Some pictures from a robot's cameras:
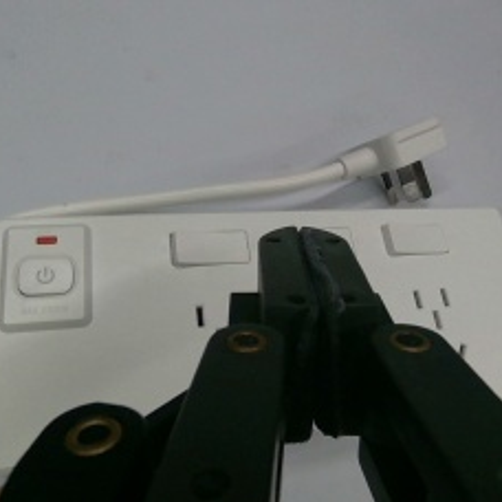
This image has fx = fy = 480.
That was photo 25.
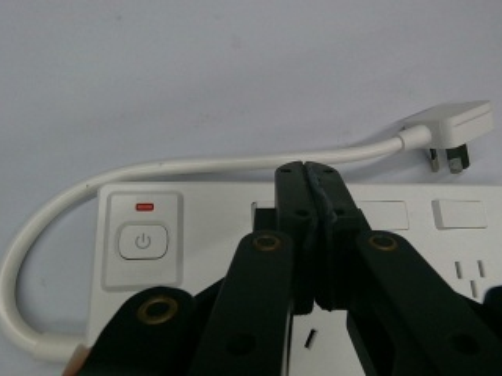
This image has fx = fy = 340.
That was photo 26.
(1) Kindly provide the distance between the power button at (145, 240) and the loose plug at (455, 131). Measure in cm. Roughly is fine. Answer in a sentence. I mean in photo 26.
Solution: Going straight from the power button at (145, 240) to the loose plug at (455, 131) covers 15 cm.
